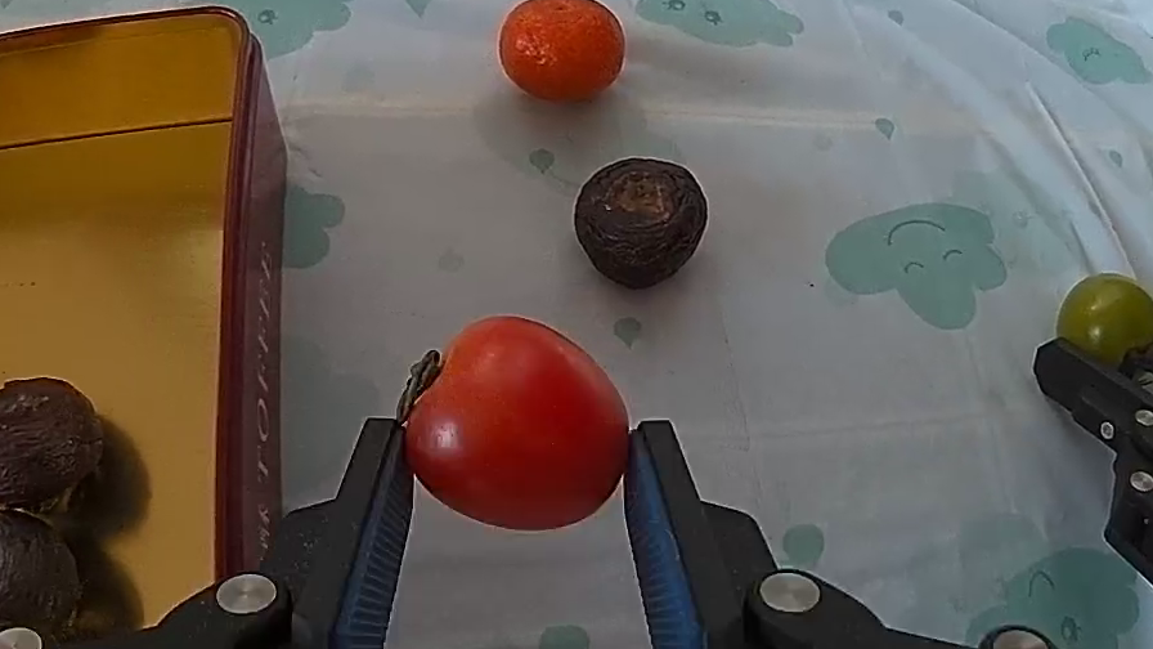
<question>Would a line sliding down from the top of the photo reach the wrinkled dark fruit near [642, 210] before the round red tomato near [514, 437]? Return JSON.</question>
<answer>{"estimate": "yes"}</answer>
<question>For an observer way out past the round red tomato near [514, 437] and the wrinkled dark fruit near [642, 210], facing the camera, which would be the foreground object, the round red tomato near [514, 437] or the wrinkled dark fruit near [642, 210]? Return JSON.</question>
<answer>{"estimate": "the wrinkled dark fruit"}</answer>
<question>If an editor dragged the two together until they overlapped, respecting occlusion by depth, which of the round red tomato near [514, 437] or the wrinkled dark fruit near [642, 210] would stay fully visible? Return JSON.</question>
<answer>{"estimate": "the round red tomato"}</answer>
